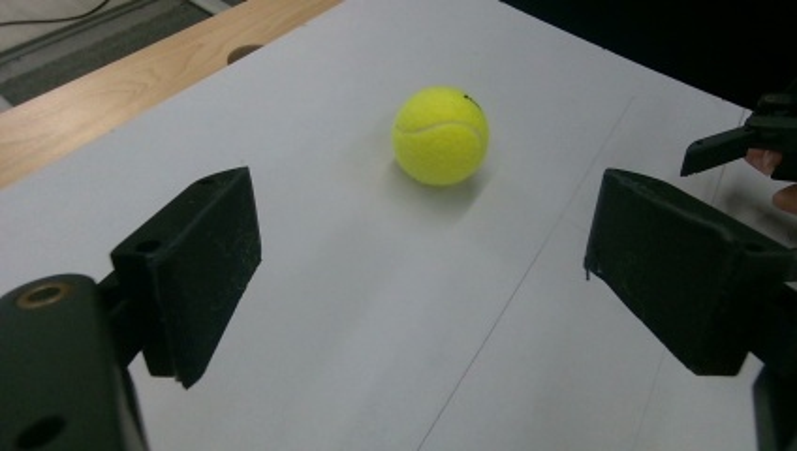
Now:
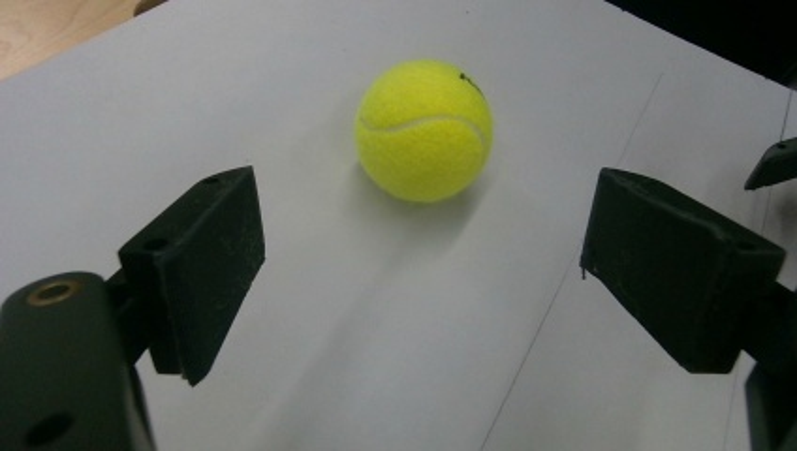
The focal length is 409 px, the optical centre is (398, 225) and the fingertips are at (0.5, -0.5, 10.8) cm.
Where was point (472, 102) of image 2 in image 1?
[472, 112]
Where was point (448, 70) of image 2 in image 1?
[456, 92]
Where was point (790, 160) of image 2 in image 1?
[707, 151]
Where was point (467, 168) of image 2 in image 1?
[470, 158]
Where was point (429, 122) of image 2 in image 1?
[443, 126]
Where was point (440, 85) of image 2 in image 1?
[450, 101]
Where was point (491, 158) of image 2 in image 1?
[489, 153]
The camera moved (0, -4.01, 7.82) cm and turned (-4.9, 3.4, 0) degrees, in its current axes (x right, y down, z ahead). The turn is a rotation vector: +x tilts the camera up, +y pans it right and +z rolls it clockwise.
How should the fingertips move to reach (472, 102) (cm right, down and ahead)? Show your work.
In image 1: (472, 112)
Lens distortion: small
Without the rotation = (472, 112) rotated by (4.9, -3.4, 0) degrees = (449, 75)
Parallax in y = 75 - 102 = -27 px
Pixels from centre = 75 - 225 = -150 px
Depth = (focal length * move down - pixels from centre * move ahead) / parallax = (409 * (-4.01) - (-150) * 7.82) / (-27) = (-1640.09 - (-1173)) / (-27) = -467.09 / (-27) = 17.3 cm
Right of the camera = (x - centre x) * depth / focal length = (472 - 398) * 17.3 / 409 = 3.1 cm
Down from the camera = (y - centre y) * depth / focal length = (102 - 225) * 17.3 / 409 = -5.2 cm
Offset = (right, down, depth) - fingertips = (3.1, -5.2, 17.3) - (0.5, -0.5, 10.8) = (2.6, -4.7, 6.5) cm
If I closed now, would that point be between the fingertips? no
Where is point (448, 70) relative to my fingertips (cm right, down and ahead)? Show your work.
In image 1: (456, 92)
Lens distortion: small
Without the rotation = (456, 92) rotated by (4.9, -3.4, 0) degrees = (433, 53)
Parallax in y = 53 - 70 = -17 px
Pixels from centre = 53 - 225 = -172 px
Depth = (focal length * move down - pixels from centre * move ahead) / parallax = (409 * (-4.01) - (-172) * 7.82) / (-17) = (-1640.09 - (-1345.04)) / (-17) = -295.05 / (-17) = 17.4 cm
Right of the camera = (x - centre x) * depth / focal length = (448 - 398) * 17.4 / 409 = 2.1 cm
Down from the camera = (y - centre y) * depth / focal length = (70 - 225) * 17.4 / 409 = -6.6 cm
Offset = (right, down, depth) - fingertips = (2.1, -6.6, 17.4) - (0.5, -0.5, 10.8) = (1.6, -6.1, 6.6) cm
If I closed now, would that point be between the fingertips? no
